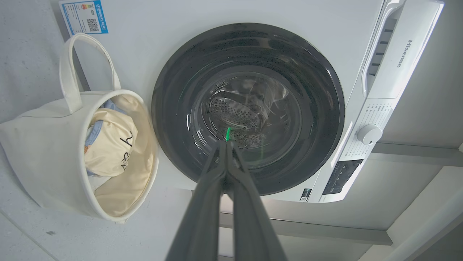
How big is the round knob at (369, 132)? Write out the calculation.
Physical size ≈ 5.7 cm
Endpoints: (362, 143), (376, 125)
Apparent size = √((376 - 362)² + (143 - 125)²) = 23 px
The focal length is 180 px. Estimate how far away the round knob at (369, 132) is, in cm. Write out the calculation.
Distance = focal length · physical size / apparent size = 180 · 5.7 / 23 = 44.6 cm
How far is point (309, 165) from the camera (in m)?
0.504
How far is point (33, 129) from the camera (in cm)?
30.1
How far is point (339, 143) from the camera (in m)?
0.492
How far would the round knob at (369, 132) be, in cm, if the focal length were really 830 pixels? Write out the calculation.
Distance = focal length · physical size / apparent size = 830 · 5.7 / 23 = 205.7 cm
